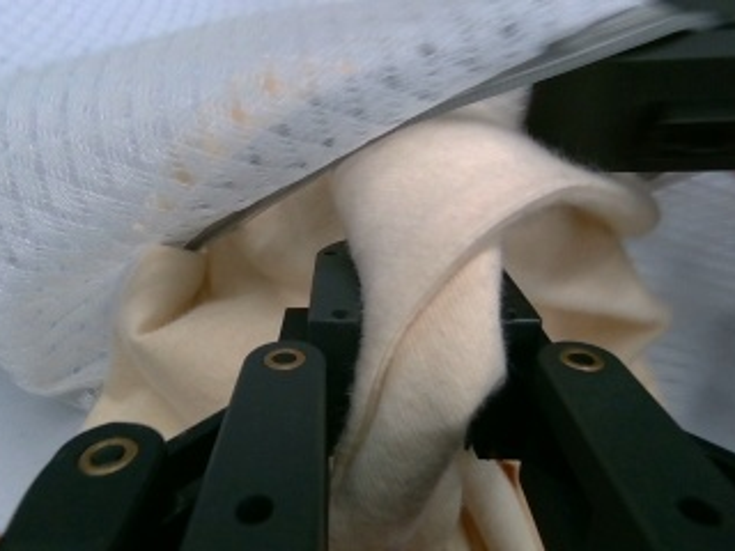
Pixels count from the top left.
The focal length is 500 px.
Checking: how far is the cream garment near (437, 228) from my camera right now, in centimeters?
8.2cm

Checking: how far is point (70, 386) from my camera right now, in centimeters?
12.8cm

Checking: how far is point (465, 414) from my camera right now, in centimeters?
7.6cm

Checking: how far is point (534, 345) from my camera right now, in centimeters?
8.3cm

Checking: how far is point (33, 322) from my camera right now, in centimeters?
12.4cm

